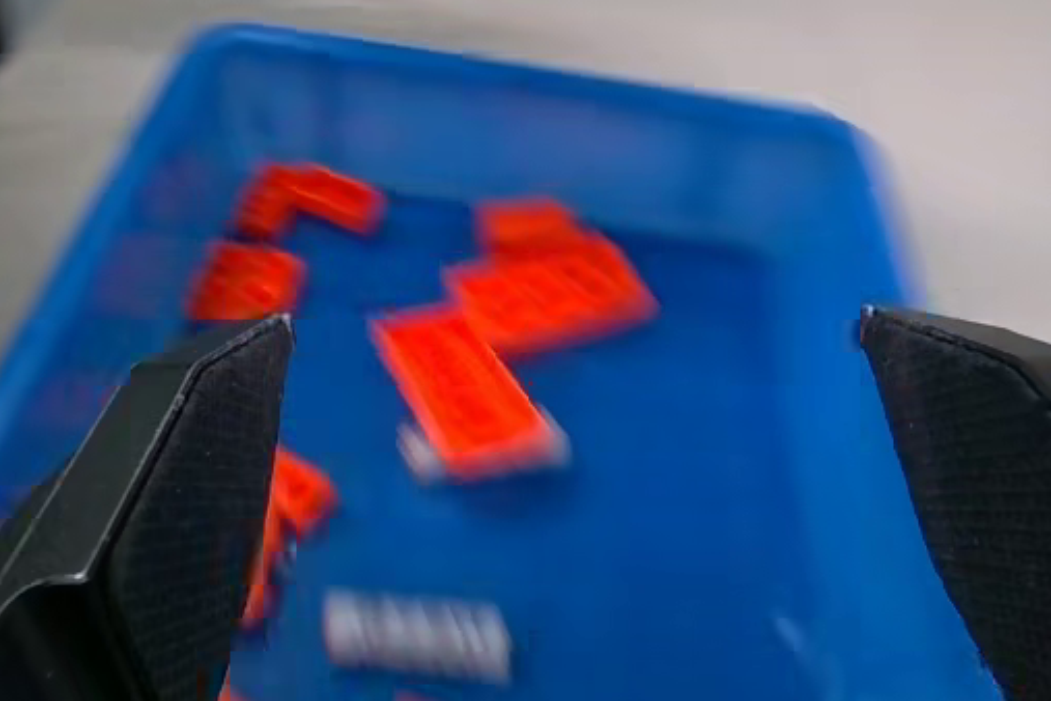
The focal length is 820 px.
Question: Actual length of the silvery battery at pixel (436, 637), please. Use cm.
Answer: About 4.7 cm.

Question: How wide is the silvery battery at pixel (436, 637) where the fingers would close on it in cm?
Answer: About 1.7 cm.

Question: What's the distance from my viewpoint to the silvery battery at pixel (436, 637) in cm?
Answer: About 20.2 cm.

